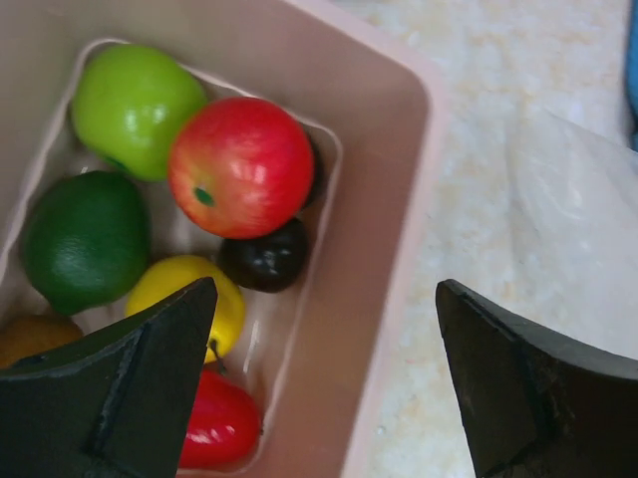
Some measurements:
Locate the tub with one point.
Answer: x=399, y=149
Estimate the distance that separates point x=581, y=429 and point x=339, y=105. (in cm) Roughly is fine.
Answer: Approximately 23 cm.
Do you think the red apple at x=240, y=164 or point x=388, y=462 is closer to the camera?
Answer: The red apple at x=240, y=164.
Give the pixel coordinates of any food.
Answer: x=221, y=189
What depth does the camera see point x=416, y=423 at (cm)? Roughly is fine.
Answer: I'd say 37 cm.
